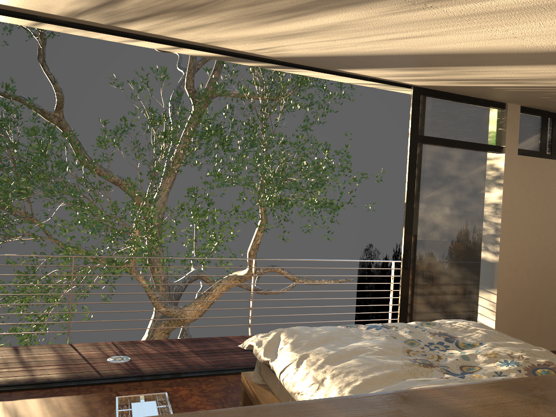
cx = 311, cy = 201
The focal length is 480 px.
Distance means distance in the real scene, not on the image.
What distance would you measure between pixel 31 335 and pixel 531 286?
7.03 m

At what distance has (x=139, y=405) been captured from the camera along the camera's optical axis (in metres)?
1.11

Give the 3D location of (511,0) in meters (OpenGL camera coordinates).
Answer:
(0.70, 0.71, -1.69)

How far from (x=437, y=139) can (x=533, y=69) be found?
157 centimetres

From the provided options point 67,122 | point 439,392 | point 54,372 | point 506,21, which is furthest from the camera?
point 67,122

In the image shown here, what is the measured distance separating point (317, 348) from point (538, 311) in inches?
129

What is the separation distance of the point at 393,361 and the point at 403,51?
174 cm

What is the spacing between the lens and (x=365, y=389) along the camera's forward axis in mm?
2036

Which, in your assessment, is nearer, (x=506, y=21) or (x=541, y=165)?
(x=506, y=21)

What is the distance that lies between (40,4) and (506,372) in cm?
323

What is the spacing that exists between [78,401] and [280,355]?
1.47m

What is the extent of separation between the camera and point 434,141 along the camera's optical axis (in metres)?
4.41

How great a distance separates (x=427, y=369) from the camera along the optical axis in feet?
7.57

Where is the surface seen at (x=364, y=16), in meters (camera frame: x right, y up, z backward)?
(0.24, 0.83, -2.16)

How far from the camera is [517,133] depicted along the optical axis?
15.6 ft

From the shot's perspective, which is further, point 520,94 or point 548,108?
point 548,108

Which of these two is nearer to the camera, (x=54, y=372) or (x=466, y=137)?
(x=54, y=372)

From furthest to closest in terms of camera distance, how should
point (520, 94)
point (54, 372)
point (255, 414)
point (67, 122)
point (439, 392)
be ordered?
point (67, 122), point (520, 94), point (54, 372), point (439, 392), point (255, 414)

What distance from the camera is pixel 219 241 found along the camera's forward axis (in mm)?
8052

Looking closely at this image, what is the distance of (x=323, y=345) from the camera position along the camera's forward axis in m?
2.65

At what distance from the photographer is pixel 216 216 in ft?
24.8

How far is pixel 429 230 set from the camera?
4416mm

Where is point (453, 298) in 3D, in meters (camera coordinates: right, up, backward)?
(1.34, -0.92, -4.53)
